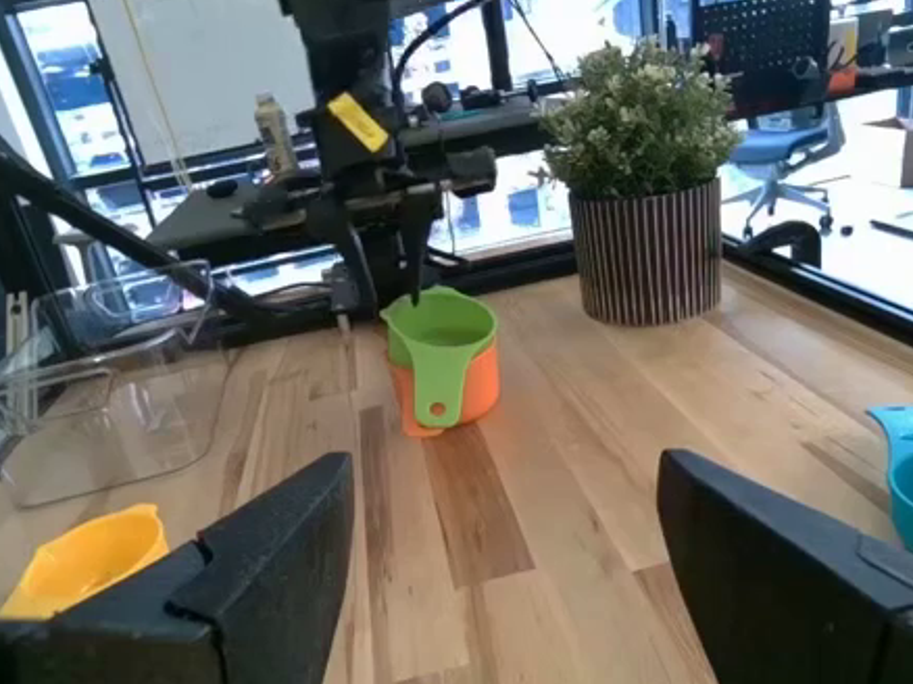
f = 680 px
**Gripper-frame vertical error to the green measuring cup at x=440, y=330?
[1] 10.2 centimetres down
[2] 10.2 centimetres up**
1

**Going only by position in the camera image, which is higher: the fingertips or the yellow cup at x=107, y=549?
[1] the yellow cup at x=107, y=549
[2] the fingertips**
2

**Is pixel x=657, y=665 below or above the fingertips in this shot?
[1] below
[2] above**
1

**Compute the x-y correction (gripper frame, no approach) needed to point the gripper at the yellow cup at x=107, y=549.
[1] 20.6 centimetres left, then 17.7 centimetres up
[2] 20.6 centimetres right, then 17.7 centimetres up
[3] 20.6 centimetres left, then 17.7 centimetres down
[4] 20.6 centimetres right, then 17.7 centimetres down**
3

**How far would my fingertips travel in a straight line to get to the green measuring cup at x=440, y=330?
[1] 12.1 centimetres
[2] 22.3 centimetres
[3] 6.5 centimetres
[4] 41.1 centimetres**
4

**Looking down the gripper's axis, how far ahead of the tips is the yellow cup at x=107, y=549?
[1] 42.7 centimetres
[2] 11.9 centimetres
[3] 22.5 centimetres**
3

